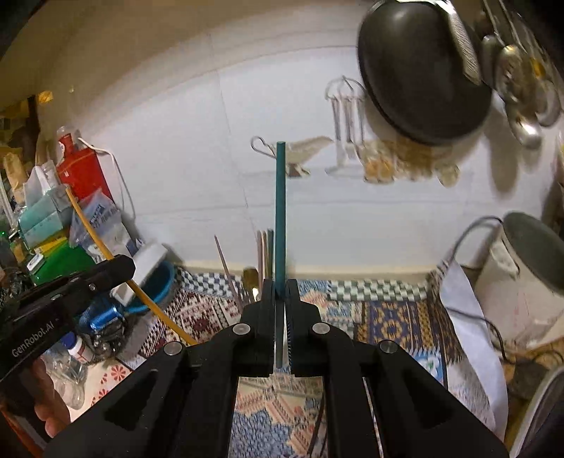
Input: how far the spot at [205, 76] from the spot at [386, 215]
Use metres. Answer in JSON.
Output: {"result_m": 0.406}
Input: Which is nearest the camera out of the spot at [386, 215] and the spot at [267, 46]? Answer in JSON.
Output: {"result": "spot at [267, 46]"}
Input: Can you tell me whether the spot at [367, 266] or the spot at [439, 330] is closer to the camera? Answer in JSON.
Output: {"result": "spot at [439, 330]"}
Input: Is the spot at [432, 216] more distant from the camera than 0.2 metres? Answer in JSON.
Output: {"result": true}
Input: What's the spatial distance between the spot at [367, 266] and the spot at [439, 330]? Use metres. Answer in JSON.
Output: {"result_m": 0.217}
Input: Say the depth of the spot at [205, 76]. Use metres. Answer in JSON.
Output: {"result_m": 0.285}
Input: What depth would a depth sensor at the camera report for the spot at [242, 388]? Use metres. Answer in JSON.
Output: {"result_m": 0.302}
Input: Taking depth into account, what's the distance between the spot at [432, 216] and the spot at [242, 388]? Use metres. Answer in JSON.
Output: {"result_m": 0.466}
